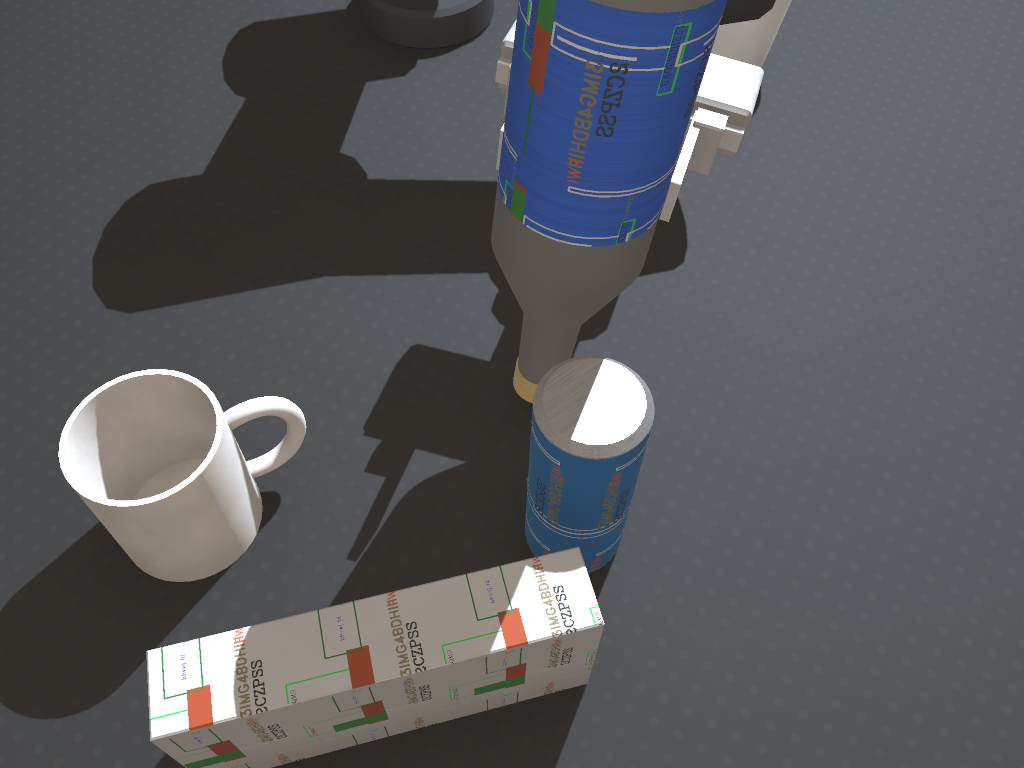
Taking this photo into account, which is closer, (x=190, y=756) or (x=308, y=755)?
(x=190, y=756)

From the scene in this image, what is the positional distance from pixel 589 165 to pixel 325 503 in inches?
10.08

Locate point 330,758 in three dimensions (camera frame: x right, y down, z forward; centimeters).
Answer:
(-8.7, 18.0, 43.8)

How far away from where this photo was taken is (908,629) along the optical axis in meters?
0.478

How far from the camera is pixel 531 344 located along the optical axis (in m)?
0.491

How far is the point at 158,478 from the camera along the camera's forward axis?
1.695 feet

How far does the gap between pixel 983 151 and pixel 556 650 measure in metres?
0.527

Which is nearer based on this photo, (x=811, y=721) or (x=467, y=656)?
(x=467, y=656)

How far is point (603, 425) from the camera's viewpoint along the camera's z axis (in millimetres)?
388

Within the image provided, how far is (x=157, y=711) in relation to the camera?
0.364 meters

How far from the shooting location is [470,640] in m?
0.382

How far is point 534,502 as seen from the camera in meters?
0.449

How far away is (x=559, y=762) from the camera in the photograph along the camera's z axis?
0.439 metres

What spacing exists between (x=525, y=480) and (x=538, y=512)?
7.4 cm

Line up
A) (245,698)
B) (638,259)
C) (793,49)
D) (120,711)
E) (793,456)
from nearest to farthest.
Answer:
(245,698), (638,259), (120,711), (793,456), (793,49)

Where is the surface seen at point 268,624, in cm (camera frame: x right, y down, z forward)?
(-10.2, 10.1, 38.4)

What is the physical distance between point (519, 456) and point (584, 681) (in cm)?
13.5
